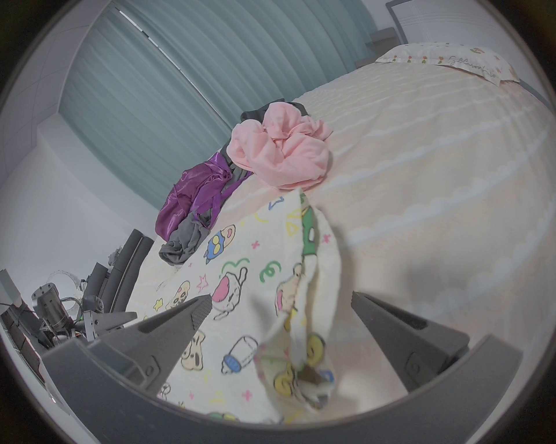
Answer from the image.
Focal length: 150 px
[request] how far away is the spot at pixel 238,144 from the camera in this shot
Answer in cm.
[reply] 23.2 cm
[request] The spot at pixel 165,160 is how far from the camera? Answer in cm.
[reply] 137.5 cm
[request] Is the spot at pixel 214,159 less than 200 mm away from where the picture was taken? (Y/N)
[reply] N
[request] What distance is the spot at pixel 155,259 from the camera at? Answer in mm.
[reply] 470 mm
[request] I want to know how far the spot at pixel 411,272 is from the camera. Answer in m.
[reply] 0.084 m
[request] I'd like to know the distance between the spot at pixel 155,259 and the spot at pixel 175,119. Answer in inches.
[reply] 53.9 in
